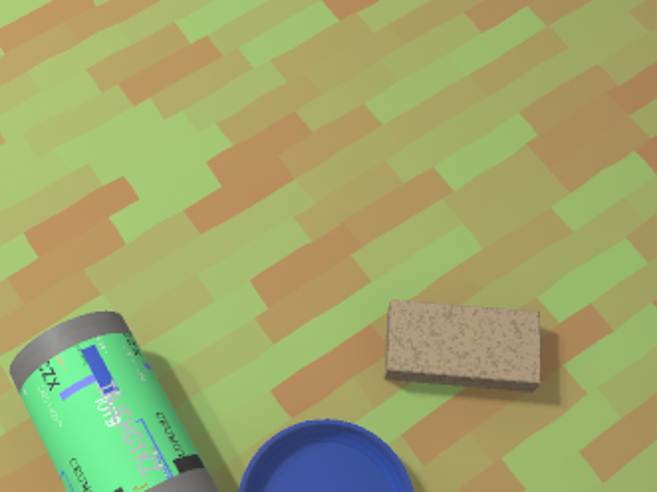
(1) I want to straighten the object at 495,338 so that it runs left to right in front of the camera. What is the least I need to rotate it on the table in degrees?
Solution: 4 degrees.
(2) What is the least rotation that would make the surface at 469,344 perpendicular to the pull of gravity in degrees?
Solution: 0 degrees.
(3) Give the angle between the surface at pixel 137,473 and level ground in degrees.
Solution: 6 degrees.
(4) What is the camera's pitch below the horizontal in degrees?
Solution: 65 degrees.
